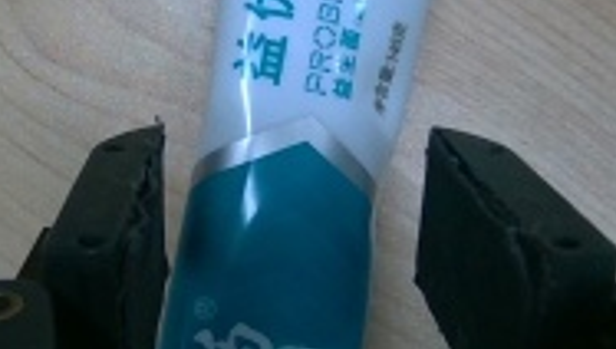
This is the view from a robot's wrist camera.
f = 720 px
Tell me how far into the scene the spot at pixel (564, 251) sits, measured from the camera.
~72 mm
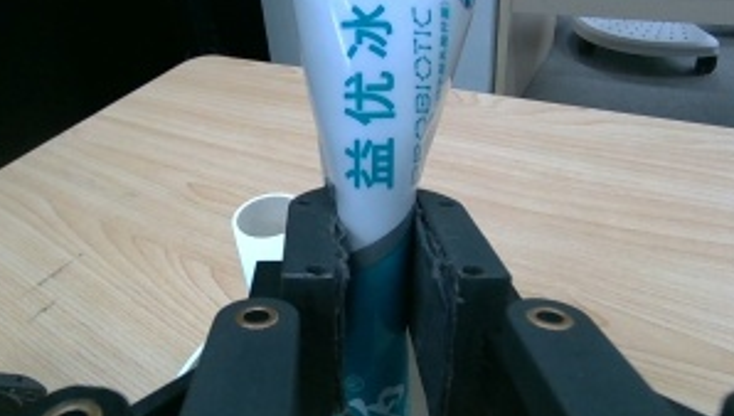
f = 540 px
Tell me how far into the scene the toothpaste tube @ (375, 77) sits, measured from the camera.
~80 mm
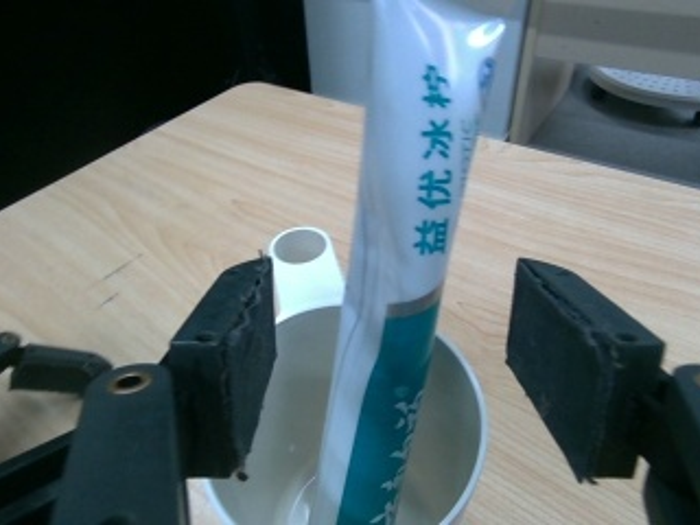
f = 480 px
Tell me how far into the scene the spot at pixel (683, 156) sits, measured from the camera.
~1427 mm
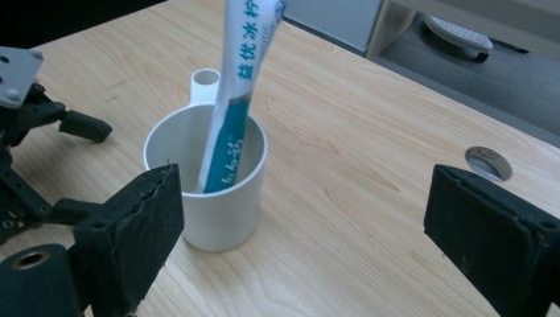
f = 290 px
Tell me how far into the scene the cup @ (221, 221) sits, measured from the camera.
~186 mm
